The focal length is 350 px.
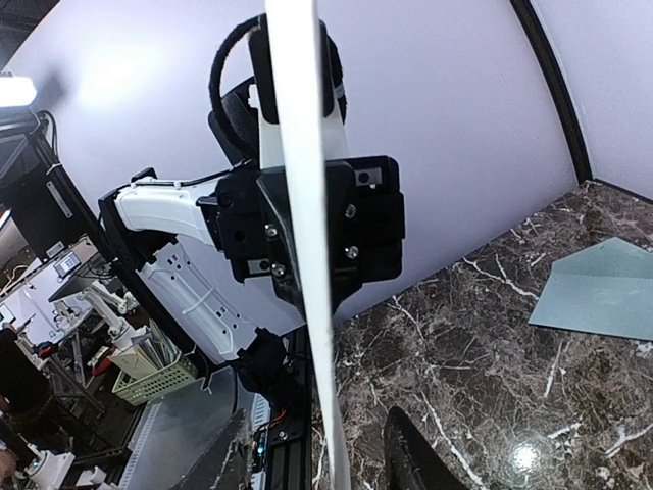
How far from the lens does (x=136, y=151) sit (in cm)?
61.3

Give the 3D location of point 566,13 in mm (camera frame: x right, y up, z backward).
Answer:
(448, 416, -419)

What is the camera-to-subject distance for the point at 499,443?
0.313 metres

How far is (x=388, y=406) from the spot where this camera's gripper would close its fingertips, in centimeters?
41.4

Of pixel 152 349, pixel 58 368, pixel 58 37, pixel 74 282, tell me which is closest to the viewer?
pixel 58 37

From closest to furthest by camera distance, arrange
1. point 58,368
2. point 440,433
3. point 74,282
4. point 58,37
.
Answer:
1. point 440,433
2. point 58,37
3. point 74,282
4. point 58,368

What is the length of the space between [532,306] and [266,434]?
0.500 meters

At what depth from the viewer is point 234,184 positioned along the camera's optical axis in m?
0.180

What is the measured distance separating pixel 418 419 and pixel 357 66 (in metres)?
0.574

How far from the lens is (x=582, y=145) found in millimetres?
595

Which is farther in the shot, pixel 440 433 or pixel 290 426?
pixel 290 426

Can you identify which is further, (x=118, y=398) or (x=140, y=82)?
(x=118, y=398)

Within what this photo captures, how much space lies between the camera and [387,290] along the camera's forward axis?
0.725 m

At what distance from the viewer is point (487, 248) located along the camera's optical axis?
634 millimetres

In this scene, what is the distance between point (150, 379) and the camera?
79.9cm

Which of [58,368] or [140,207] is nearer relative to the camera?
[140,207]

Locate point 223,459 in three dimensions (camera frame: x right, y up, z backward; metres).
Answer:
(-0.021, -0.047, -0.066)

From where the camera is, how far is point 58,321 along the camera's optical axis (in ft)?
9.233

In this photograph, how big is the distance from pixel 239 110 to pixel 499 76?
0.590 m

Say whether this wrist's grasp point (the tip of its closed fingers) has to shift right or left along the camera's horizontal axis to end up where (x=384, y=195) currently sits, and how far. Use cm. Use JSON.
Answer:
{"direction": "right", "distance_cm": 3.7}

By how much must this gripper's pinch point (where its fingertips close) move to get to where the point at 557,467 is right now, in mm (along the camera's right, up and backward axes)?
(243, -172, -153)

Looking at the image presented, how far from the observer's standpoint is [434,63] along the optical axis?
0.567 m

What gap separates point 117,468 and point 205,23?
0.968 m

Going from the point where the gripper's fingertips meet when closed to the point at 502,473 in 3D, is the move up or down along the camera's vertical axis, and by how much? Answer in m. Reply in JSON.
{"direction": "down", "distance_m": 0.188}

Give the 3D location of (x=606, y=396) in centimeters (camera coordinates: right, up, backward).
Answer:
(31.9, -16.6, -26.9)

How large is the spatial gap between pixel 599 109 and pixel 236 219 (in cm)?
70.4

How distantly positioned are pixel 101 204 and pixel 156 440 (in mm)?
560
